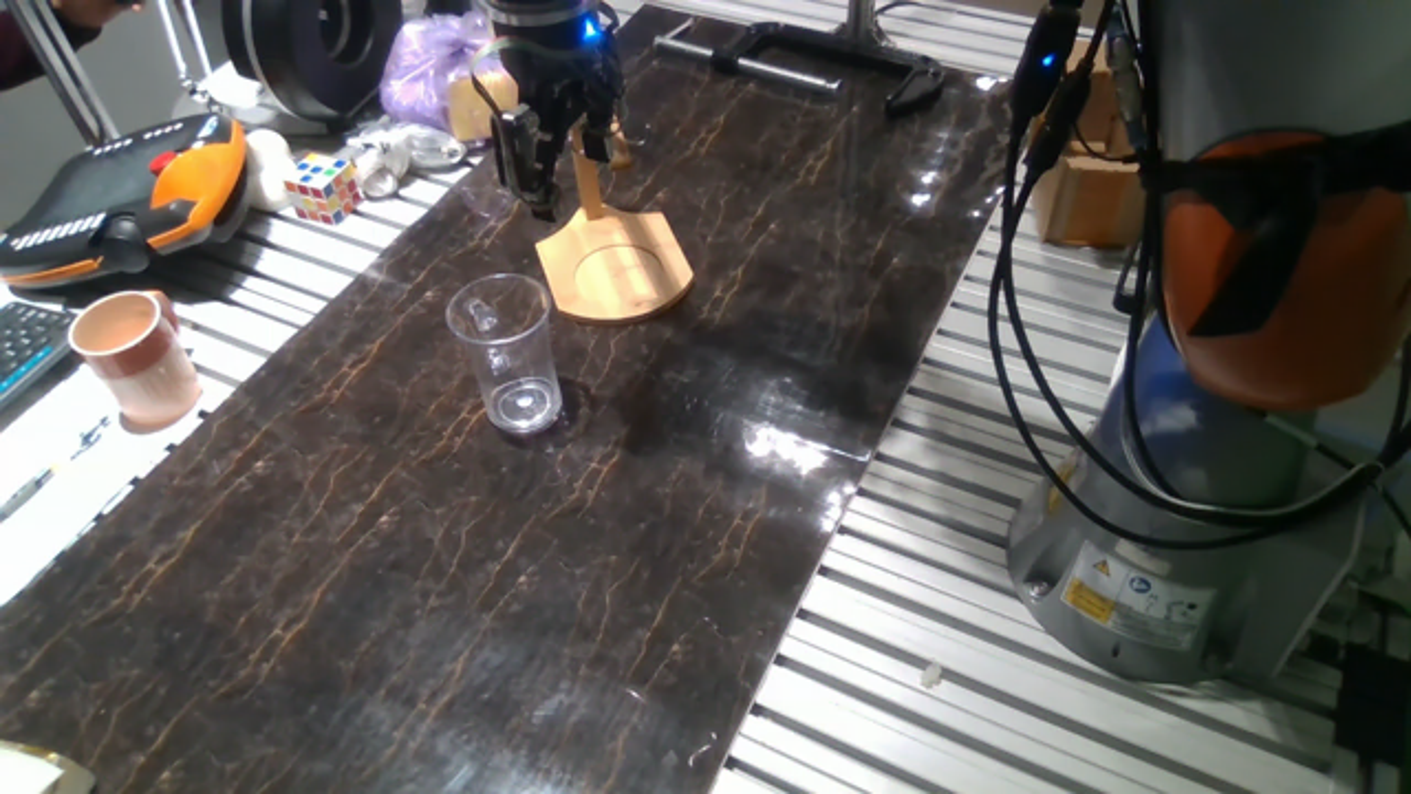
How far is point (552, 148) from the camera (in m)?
0.76
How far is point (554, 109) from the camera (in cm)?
75.0
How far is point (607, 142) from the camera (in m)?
0.84
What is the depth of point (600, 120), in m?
0.83
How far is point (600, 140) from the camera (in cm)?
84.1
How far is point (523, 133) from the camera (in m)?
0.72
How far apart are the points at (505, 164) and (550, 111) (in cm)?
5.1
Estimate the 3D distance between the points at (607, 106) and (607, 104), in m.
0.002
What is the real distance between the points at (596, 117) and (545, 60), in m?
0.12
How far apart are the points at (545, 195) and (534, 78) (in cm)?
9.4
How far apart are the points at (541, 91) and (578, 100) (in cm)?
5.0
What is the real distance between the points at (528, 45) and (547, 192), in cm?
11.7
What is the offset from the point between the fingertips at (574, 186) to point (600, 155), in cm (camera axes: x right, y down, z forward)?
1.9, -3.1, 2.2
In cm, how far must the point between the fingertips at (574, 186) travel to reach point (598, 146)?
4.4
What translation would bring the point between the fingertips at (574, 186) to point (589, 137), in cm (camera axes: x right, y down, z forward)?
1.1, -4.3, 1.4
